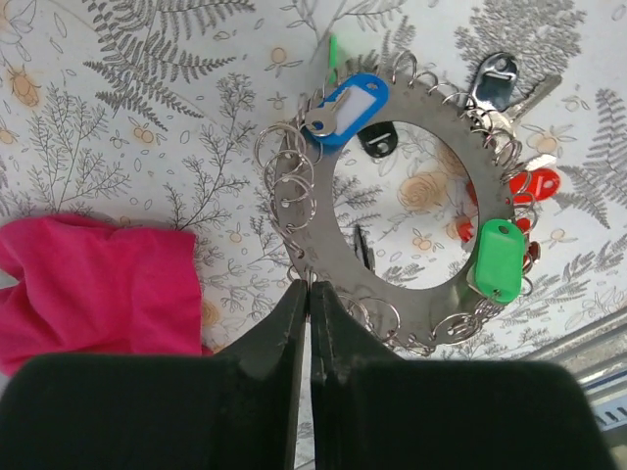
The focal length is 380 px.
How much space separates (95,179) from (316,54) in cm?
18.7

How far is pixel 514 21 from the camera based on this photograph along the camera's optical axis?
0.193 metres

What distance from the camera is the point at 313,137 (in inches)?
6.94

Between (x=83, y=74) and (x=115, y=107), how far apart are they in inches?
0.98

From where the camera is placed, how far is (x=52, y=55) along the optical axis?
0.233 m

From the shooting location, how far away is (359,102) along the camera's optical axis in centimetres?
17.9

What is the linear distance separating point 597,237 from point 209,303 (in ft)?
0.987

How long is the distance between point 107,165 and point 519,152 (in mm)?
276

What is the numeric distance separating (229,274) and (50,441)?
0.953ft

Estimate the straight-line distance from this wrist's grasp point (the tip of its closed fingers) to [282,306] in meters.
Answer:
0.040

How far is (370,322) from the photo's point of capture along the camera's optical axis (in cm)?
17.7

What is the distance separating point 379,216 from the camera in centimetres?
26.6

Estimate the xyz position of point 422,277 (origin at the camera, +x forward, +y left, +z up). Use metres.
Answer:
(0.290, -0.081, -0.029)

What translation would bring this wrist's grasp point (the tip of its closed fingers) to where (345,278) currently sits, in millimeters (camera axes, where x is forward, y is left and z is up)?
(30, -18, 1)

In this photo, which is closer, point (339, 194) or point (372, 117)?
point (372, 117)

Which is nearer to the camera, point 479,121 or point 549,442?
point 549,442

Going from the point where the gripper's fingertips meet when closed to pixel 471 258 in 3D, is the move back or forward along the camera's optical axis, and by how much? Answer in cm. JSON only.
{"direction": "forward", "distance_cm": 3.8}

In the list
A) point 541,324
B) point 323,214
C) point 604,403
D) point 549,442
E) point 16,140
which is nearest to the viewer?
point 549,442

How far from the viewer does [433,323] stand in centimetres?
18.3

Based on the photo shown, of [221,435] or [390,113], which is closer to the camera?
[221,435]

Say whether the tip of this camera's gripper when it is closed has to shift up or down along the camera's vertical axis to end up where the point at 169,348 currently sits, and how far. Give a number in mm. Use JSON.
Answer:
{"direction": "down", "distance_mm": 69}

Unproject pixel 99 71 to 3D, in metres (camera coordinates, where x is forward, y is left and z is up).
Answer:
(0.235, 0.135, 0.105)

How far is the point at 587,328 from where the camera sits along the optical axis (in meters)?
0.298

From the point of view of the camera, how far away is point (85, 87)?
24.2cm

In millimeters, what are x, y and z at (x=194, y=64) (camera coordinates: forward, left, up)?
(226, 72, 105)

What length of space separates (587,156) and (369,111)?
14.5 cm

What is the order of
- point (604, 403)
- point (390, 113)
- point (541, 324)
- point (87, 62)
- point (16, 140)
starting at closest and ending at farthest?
point (390, 113)
point (87, 62)
point (16, 140)
point (541, 324)
point (604, 403)
